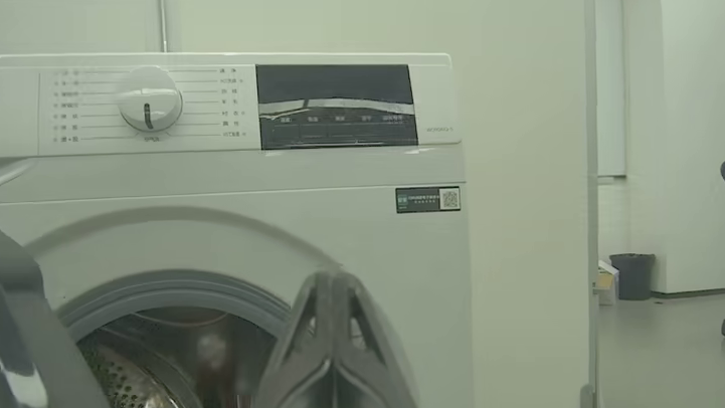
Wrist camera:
the surface at 296,234 depth	45 cm
the surface at 707,153 z-depth	337 cm
nearest pick (the surface at 50,334, the surface at 696,175)	The surface at 50,334
the surface at 714,303 observed depth	319 cm
camera depth of the surface at 429,24	115 cm
